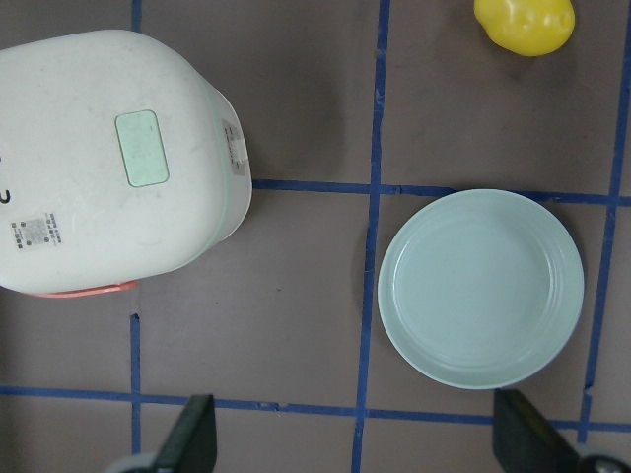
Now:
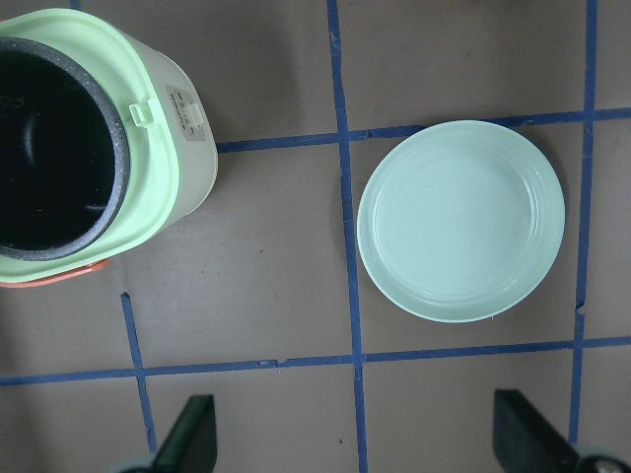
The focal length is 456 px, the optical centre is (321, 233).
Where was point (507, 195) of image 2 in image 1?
[528, 266]
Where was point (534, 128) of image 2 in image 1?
[560, 206]
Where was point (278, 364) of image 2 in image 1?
[279, 408]
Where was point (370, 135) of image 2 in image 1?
[401, 191]
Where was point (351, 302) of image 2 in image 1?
[361, 353]
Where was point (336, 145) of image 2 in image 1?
[367, 196]
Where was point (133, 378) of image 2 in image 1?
[128, 404]
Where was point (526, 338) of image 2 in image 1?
hidden
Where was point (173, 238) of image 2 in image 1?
[193, 266]
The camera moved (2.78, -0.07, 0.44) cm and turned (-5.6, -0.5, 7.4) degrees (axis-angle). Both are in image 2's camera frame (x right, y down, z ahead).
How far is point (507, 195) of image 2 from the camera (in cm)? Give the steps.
Same point in image 1: (528, 266)
Lens distortion: small
Without the rotation = (528, 266) rotated by (5.6, 0.5, -7.4) degrees = (533, 194)
Shift in x = 533 - 507 = 26 px
Pixels from centre = 533 - 321 = 212 px
Depth = (focal length * move right - pixels from centre * move ahead) / shift = (456 * 2.78 - 212 * 0.44) / 26 = (1267.68 - 93.28) / 26 = 1174.4 / 26 = 45.2 cm
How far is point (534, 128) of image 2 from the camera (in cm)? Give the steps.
Same point in image 1: (560, 206)
Lens distortion: small
Without the rotation = (560, 206) rotated by (5.6, 0.5, -7.4) degrees = (560, 129)
Shift in x = 560 - 534 = 26 px
Pixels from centre = 560 - 321 = 239 px
Depth = (focal length * move right - pixels from centre * move ahead) / shift = (456 * 2.78 - 239 * 0.44) / 26 = (1267.68 - 105.16) / 26 = 1162.52 / 26 = 44.7 cm
